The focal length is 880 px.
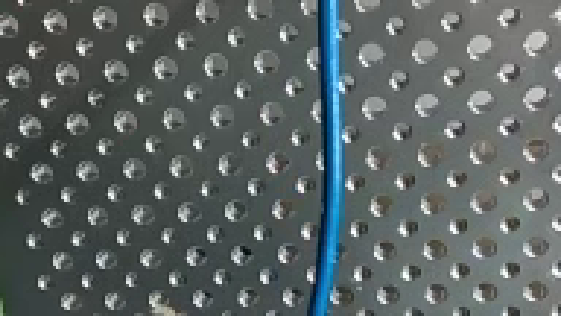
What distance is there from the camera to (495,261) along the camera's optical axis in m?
0.349

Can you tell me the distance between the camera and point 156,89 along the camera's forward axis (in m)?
0.350

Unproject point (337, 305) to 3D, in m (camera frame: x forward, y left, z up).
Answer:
(0.367, -0.024, -0.062)

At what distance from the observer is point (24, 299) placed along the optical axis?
1.288ft

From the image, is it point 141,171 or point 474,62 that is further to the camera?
point 141,171

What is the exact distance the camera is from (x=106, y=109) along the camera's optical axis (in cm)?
35.7

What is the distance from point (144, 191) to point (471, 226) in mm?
134

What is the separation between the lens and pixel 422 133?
33.8 cm

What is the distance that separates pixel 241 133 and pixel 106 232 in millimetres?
75

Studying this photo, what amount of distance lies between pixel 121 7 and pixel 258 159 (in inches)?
3.03

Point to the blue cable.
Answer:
(331, 136)

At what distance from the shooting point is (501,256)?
1.142 ft

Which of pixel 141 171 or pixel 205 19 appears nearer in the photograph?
pixel 205 19

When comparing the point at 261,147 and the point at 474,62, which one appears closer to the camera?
the point at 474,62

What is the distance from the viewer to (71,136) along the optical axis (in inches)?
14.29

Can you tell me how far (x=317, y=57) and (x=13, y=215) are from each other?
0.149m

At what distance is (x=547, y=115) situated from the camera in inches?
12.88

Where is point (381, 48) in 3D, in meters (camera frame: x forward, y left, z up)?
(0.332, -0.038, 0.041)
